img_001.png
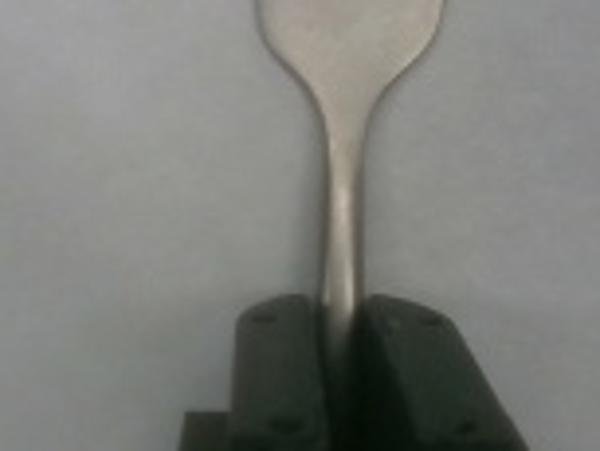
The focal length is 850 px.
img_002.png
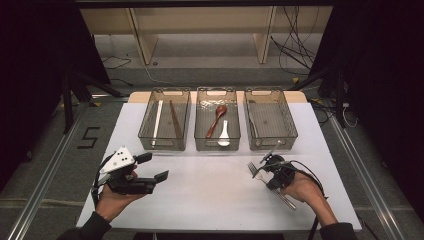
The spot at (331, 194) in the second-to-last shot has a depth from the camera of 4.2 inches.
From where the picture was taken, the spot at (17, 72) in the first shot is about 4.2 inches away.
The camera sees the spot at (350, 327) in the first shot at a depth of 3.8 inches.
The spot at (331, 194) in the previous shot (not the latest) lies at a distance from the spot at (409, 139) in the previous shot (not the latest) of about 0.5 inches.
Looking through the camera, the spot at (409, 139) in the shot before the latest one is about 4.3 inches away.
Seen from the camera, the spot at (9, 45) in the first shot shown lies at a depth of 4.2 inches.
